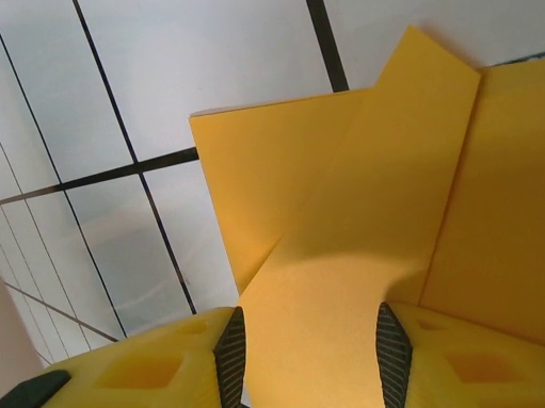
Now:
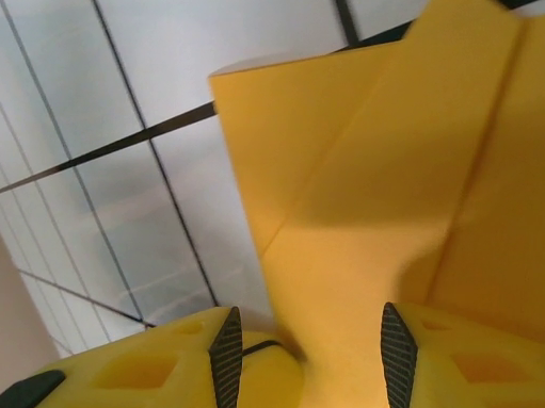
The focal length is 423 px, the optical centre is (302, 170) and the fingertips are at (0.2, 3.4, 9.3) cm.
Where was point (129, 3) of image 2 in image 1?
[117, 19]
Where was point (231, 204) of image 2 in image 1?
[216, 237]
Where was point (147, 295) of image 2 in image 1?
[130, 313]
